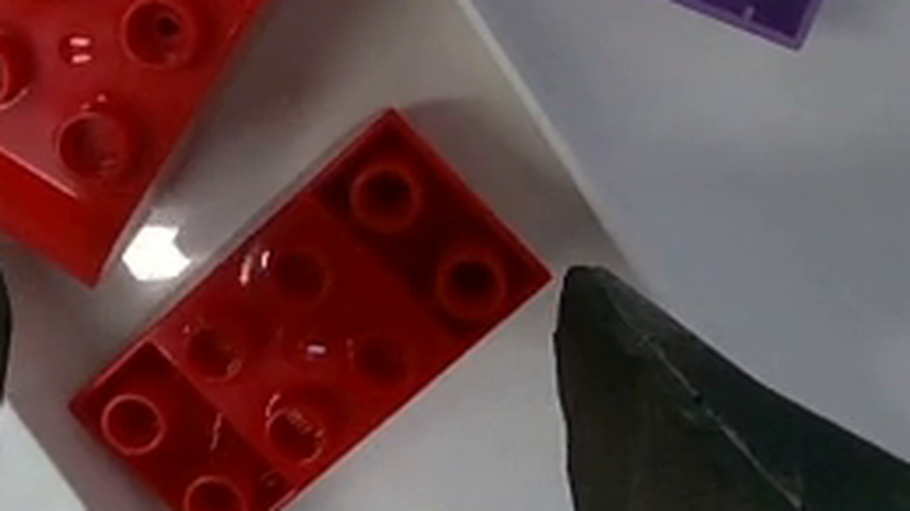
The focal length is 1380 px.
### Which way, up or down in the image, would the red rounded lego at (x=106, y=19) have to slide to end up at the red flat lego at (x=306, y=323)?
down

### If you use the red flat lego at (x=306, y=323) as a reference, is the red rounded lego at (x=106, y=19) on the left or the right in the photo?
left

### Is the red flat lego at (x=306, y=323) under 1.9 centimetres wide?
no

